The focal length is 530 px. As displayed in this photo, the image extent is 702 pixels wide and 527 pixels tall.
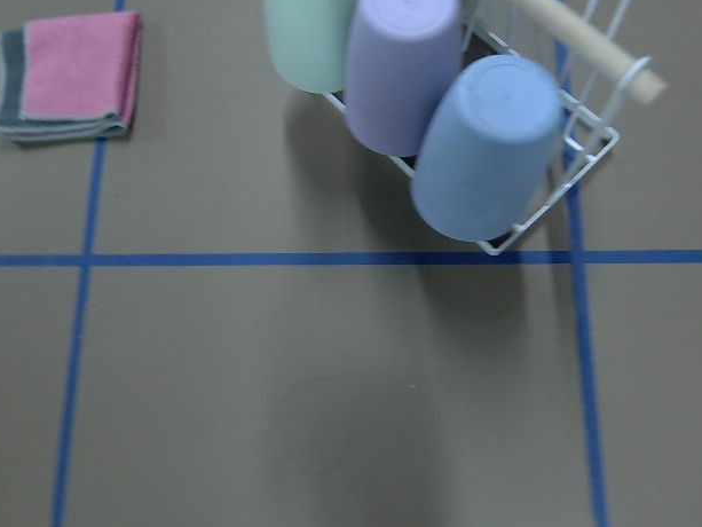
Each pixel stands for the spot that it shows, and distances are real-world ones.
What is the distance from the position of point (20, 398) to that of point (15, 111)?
0.249 meters

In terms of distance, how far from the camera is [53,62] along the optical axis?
0.467 meters

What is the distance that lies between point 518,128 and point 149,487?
0.359m

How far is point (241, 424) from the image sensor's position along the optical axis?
39.9cm

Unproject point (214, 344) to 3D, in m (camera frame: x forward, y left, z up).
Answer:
(0.414, 0.107, -0.063)

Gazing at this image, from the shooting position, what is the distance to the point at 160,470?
39.8cm

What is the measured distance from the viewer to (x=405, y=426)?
38.7cm

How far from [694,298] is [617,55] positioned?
0.742 feet

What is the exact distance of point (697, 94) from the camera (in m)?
0.414

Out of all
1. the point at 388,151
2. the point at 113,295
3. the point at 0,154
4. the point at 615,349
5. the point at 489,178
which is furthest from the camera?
the point at 0,154

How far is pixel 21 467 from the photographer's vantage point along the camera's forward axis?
41.0cm

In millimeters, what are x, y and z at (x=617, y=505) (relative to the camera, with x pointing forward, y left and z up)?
(363, -184, -167)

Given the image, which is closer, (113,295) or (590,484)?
(590,484)

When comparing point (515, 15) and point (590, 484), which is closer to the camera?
point (590, 484)

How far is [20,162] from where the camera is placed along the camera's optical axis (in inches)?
18.28

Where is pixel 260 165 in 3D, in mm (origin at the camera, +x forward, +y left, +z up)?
(440, 75, 82)

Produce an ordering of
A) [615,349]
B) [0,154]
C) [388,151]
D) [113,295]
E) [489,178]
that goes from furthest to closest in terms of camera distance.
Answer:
[0,154] → [113,295] → [615,349] → [388,151] → [489,178]

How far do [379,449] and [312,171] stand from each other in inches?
8.81

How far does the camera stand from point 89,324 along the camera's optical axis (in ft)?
1.401

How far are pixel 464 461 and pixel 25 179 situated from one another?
1.417 ft

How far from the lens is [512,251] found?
15.93 inches

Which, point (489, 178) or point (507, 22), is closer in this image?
point (489, 178)

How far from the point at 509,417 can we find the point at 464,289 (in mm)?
98
